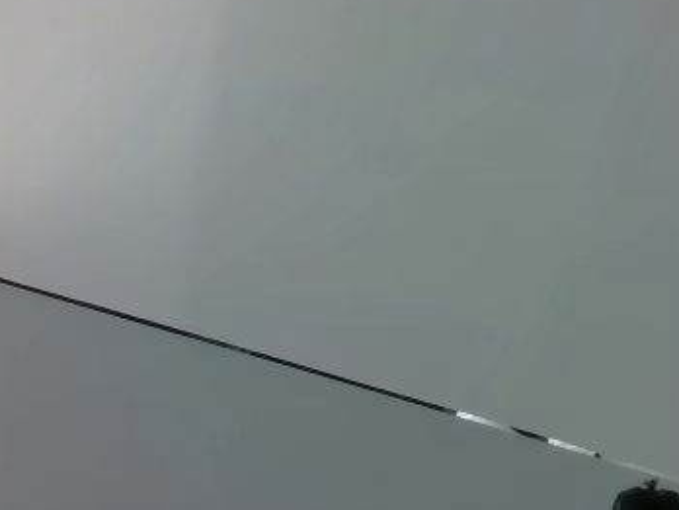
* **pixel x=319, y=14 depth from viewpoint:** 77 centimeters.
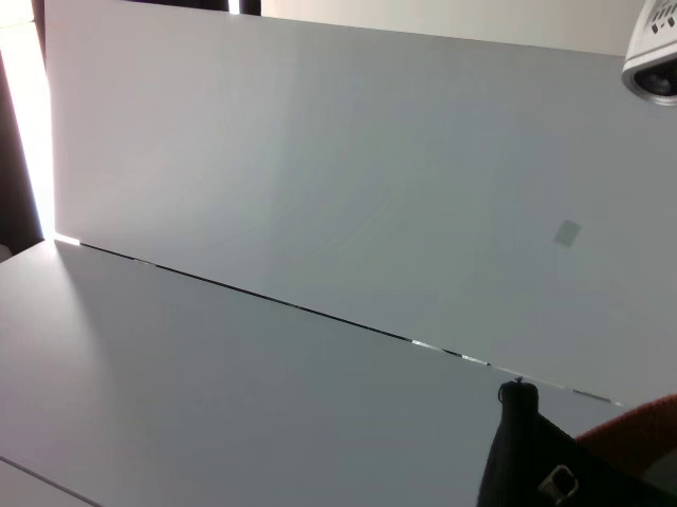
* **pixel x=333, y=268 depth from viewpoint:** 85 centimeters.
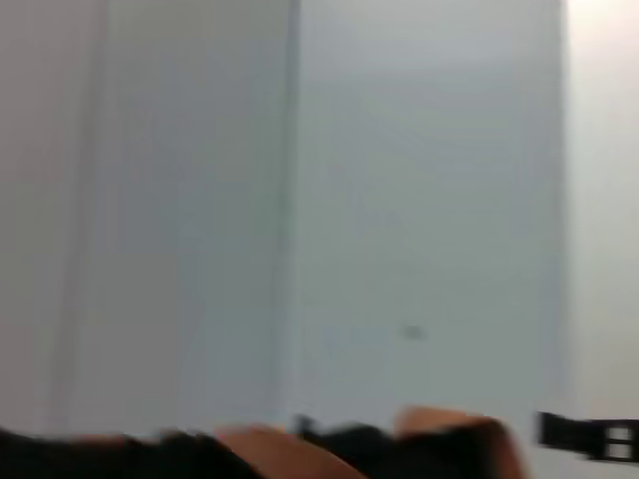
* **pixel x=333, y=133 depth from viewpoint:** 98 centimeters.
